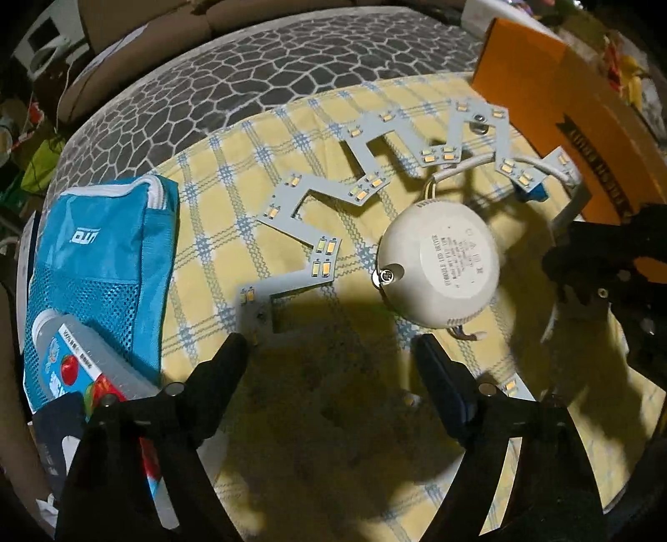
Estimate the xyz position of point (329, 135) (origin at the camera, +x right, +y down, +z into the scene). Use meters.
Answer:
(-0.002, -0.094, 0.165)

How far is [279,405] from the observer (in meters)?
0.116

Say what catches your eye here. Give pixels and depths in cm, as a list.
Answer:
- zigzag LED board (291, 200): 14.9 cm
- checked cloth (217, 166): 16.1 cm

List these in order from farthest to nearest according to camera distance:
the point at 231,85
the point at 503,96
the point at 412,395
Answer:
the point at 231,85, the point at 503,96, the point at 412,395

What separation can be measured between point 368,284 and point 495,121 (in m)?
0.124

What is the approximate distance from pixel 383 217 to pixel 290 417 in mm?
121

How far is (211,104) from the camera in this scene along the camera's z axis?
19.0 centimetres

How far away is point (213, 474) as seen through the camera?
3.99 inches

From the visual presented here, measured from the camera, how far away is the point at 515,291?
0.131m

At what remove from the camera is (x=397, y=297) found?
119 mm

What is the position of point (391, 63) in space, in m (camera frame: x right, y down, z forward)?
(0.063, -0.216, 0.203)

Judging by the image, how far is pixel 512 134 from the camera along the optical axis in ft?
0.563

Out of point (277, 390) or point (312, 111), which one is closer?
point (277, 390)

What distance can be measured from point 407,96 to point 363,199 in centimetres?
12.7

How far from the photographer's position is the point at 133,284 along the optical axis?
0.400 ft

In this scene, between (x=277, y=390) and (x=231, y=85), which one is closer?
(x=277, y=390)

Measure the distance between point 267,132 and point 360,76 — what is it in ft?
0.369

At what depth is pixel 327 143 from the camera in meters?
0.163
